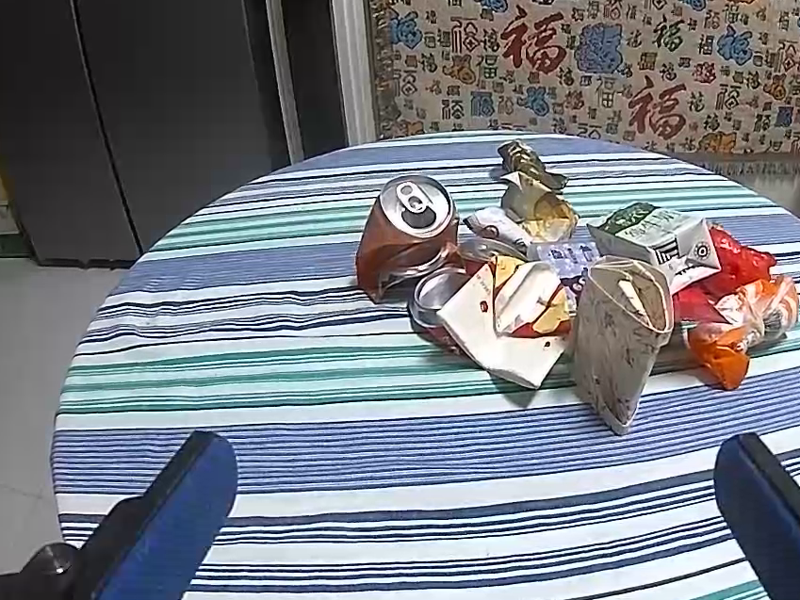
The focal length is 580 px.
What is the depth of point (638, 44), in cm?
95.4
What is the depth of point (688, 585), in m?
0.23
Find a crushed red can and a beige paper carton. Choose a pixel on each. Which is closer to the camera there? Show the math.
Crushed red can: pixel (406, 235), depth ~ 38.1 cm
Beige paper carton: pixel (619, 343), depth ~ 29.3 cm
Depths: 29.3 < 38.1
Answer: beige paper carton
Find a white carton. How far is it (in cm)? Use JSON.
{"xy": [657, 239], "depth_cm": 33.8}
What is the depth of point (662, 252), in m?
0.33
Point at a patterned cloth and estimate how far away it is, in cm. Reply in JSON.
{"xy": [624, 7], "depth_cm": 91.5}
